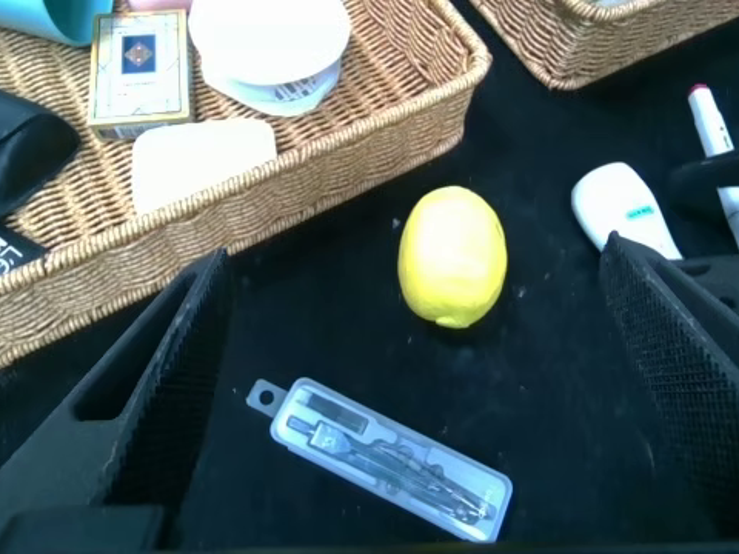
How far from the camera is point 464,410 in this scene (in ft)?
0.92

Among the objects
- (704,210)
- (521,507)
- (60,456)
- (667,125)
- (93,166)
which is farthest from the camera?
(667,125)

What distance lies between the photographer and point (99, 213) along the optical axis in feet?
1.01

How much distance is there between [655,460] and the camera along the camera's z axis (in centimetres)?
27.4

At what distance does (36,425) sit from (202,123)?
19.2 centimetres

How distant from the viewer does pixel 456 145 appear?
0.36m

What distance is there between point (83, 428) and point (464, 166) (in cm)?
31.4

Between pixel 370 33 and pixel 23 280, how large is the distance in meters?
0.29

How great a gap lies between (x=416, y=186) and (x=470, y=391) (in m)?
0.14

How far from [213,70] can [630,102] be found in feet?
1.03

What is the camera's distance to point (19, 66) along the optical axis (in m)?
0.35

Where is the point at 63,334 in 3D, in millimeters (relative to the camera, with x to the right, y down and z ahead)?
(-171, 32, 280)

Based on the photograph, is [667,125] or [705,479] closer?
[705,479]

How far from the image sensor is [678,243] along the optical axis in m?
0.33

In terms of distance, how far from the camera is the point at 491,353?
11.57 inches

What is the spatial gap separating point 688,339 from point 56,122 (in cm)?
33.9

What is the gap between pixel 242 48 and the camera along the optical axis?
1.041 ft

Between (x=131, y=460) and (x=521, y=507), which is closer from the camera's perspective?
(x=131, y=460)

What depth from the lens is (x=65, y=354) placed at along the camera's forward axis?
0.915 feet

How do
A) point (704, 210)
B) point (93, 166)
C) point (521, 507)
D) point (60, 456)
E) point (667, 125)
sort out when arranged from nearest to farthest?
1. point (60, 456)
2. point (521, 507)
3. point (93, 166)
4. point (704, 210)
5. point (667, 125)

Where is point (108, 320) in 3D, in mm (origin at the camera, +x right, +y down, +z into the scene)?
(-150, 25, 288)

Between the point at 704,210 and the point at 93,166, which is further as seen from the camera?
the point at 704,210

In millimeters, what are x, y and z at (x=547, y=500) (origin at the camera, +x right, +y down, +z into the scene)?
(95, 119, 262)
